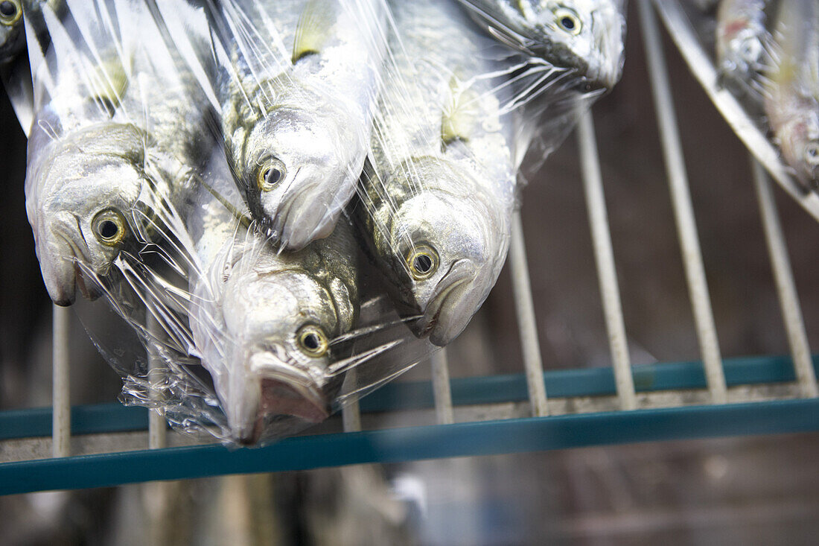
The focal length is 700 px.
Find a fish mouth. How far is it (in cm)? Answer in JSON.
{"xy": [284, 396], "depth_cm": 28.9}
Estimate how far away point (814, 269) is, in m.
0.599
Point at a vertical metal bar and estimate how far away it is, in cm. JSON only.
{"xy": [604, 261], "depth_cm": 42.6}
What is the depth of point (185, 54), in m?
0.346
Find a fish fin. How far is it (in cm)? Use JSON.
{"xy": [459, 113], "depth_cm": 34.7}
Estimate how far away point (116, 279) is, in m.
0.325
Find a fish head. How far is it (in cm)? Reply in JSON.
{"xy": [444, 258], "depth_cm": 30.4}
